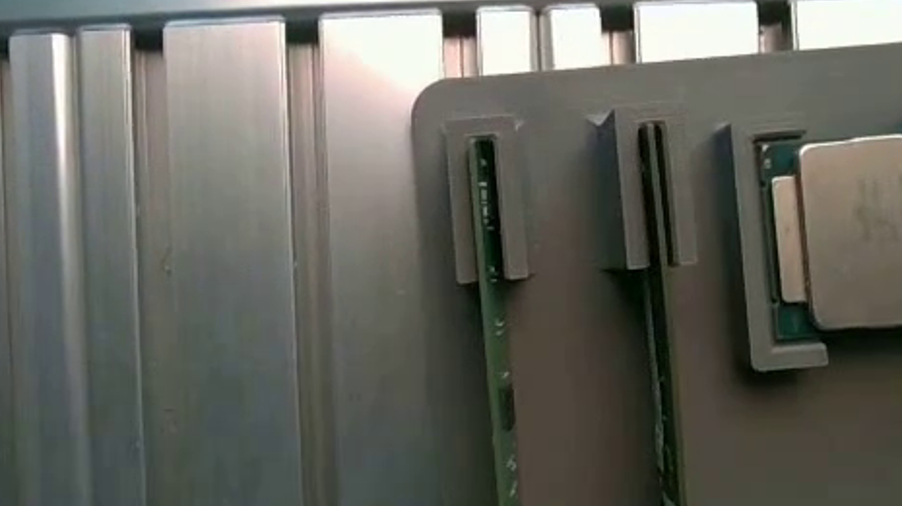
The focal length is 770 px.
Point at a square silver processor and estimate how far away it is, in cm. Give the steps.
Position in the image: (885, 200)
Endpoints: (879, 136), (895, 323)
Span in the image = sqrt((895 - 879)^2 + (323 - 136)^2) = 188 px
Real span ≈ 4.2 cm
Distance = focal length * real span / span in the image = 770 * 4.2 / 188 = 17.2 cm
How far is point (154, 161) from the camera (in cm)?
19.6
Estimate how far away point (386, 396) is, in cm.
19.2
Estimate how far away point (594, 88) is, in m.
0.187
